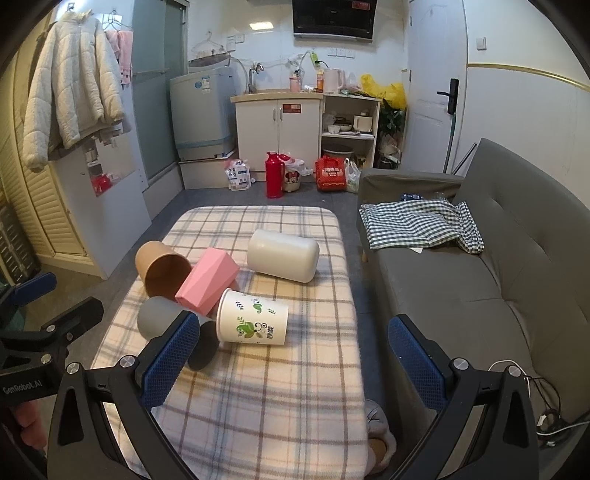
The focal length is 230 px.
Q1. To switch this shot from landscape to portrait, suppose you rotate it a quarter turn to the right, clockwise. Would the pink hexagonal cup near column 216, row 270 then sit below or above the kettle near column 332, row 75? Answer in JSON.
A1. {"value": "above"}

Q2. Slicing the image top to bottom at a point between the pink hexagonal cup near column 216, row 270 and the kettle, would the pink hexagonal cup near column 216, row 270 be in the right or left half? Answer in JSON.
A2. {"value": "left"}

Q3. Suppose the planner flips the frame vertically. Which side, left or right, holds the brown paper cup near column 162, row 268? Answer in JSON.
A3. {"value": "left"}

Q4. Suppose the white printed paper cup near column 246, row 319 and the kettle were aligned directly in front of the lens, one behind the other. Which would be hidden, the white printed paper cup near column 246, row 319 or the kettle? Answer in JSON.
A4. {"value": "the kettle"}

